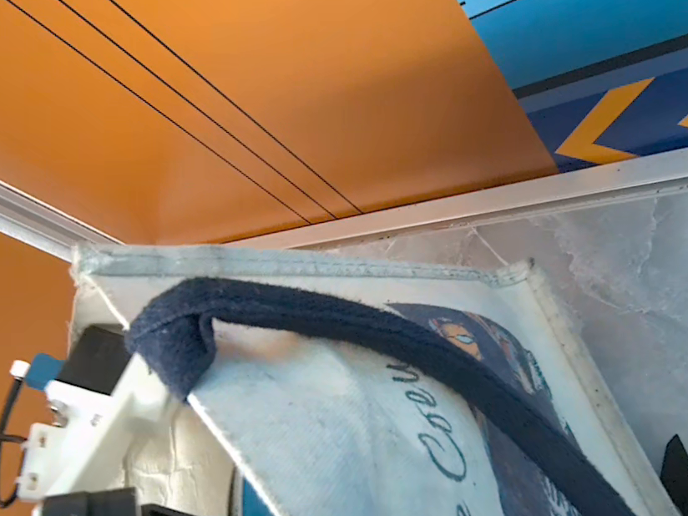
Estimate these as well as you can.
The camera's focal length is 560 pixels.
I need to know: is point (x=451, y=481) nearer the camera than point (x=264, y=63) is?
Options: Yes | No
Yes
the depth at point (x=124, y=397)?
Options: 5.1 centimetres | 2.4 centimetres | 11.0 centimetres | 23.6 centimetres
23.6 centimetres
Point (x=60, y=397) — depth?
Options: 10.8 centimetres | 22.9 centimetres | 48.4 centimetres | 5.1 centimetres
22.9 centimetres
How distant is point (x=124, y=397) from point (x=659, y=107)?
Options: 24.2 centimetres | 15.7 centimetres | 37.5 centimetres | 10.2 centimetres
37.5 centimetres
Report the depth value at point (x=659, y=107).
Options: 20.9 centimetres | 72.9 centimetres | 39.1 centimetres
39.1 centimetres
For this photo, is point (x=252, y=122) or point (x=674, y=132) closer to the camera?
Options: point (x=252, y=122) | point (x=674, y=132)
point (x=674, y=132)
